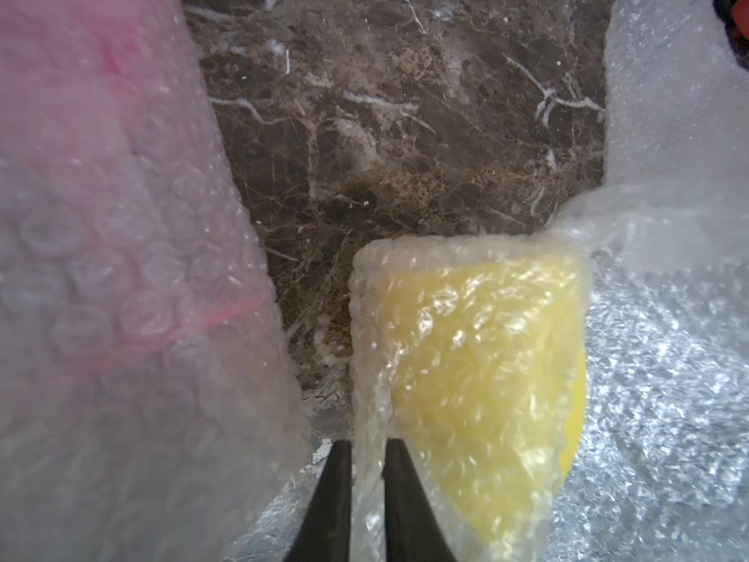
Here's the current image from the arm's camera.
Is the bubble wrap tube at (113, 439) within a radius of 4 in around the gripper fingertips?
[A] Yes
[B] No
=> [A]
